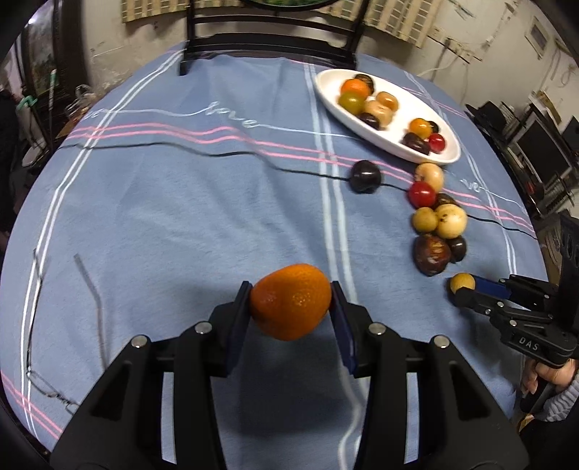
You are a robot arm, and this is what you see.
How far is the point at x=186, y=55 from where the picture was taken?
A) 0.516 m
B) 0.297 m
B
How far is the point at x=175, y=297 from where the picture was taken?
A) 0.074 m
B) 0.136 m
C) 0.251 m
D) 0.040 m
B
How far is the black chair at x=271, y=40 from where the picture was taken?
A) 0.135 m
B) 0.337 m
C) 0.213 m
D) 0.533 m
B
How far is the point at x=439, y=307 from where the picture was taken?
A) 0.077 m
B) 0.164 m
B
How far is the point at x=154, y=111 from where the picture was taken?
A) 0.394 m
B) 0.226 m
C) 0.130 m
D) 0.685 m
B
How far is the point at x=182, y=159 from where the picture was taken?
A) 0.416 m
B) 0.894 m
C) 1.920 m
D) 0.194 m
D
